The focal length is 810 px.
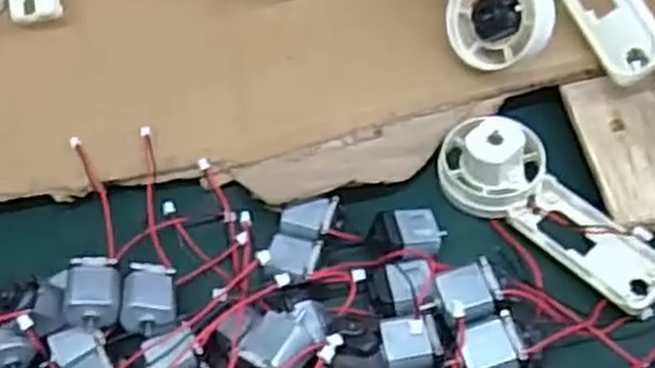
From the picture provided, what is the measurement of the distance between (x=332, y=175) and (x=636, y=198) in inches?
4.46

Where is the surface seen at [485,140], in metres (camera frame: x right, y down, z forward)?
(0.059, -0.017, 0.313)

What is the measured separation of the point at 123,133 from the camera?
331mm

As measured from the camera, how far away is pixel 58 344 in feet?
0.96

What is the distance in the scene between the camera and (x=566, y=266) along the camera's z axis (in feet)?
1.01

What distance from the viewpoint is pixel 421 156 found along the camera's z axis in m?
0.33

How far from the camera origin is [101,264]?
287 mm

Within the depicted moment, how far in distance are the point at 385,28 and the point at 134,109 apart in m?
0.11

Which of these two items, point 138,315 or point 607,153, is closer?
point 138,315

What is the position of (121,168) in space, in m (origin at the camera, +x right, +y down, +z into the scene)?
(-0.084, -0.006, 0.325)

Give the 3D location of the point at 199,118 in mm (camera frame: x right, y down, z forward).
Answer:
(-53, -27, 336)

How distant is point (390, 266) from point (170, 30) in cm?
14.6

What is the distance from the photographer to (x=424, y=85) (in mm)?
336

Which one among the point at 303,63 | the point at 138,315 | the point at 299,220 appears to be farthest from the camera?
the point at 303,63

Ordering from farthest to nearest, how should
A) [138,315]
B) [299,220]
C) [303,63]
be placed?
1. [303,63]
2. [299,220]
3. [138,315]

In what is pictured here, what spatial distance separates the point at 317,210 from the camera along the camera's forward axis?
0.31 m

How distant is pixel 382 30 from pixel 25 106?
157 millimetres

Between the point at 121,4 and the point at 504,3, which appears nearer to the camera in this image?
the point at 504,3

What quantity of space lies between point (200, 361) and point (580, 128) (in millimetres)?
173

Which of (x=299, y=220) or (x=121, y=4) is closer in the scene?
(x=299, y=220)

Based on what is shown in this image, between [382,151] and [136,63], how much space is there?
11.4 centimetres

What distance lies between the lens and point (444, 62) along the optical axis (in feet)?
1.11

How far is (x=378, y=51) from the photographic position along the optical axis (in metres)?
0.35
